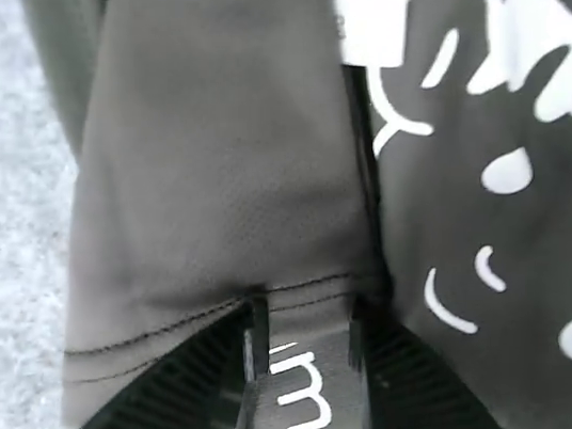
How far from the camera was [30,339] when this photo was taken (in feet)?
0.47

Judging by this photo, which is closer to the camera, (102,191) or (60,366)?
(102,191)

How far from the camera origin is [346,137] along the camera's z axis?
111 mm

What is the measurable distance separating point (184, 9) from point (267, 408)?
10.5 centimetres

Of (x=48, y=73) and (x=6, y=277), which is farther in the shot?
(x=6, y=277)

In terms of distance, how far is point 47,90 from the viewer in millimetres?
112

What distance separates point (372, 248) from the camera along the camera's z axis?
0.405ft

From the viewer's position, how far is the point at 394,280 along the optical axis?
4.90 inches

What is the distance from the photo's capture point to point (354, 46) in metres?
0.10

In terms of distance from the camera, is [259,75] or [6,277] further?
[6,277]

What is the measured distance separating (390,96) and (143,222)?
6.6cm

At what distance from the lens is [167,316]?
0.13 m

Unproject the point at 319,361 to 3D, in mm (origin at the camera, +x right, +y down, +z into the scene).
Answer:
(9, 40, 131)

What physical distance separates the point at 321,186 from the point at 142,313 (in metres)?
0.06

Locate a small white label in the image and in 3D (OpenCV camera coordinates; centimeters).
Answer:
[370,22], at (1.7, -3.9, 10.0)

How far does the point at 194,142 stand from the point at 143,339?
0.190 ft

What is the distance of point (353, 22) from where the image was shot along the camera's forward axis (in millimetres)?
101

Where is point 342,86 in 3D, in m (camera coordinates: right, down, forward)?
(0.012, -0.028, 0.107)
